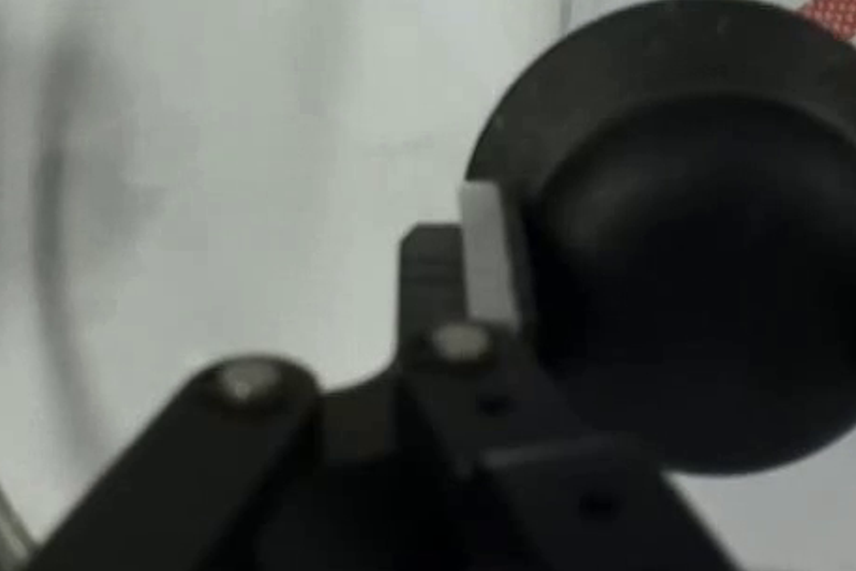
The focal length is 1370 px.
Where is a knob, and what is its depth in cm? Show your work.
Position in the image: (710, 229)
Opposite edges: (637, 6), (813, 452)
Size in the image = sqrt((813 - 637)^2 + (452 - 6)^2) = 479 px
Real size: about 5.8 cm
Distance = focal length * real size / size in the image = 1370 * 5.8 / 479 = 16.6 cm
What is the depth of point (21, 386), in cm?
27.0
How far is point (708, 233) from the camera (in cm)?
15.2
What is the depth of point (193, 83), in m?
0.264
